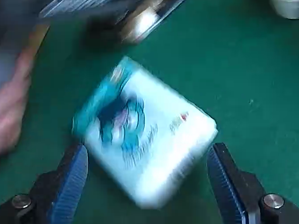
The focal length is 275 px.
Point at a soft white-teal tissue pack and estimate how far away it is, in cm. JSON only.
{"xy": [145, 126], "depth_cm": 14.9}
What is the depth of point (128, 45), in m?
0.21
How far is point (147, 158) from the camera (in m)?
0.14
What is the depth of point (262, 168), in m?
0.12
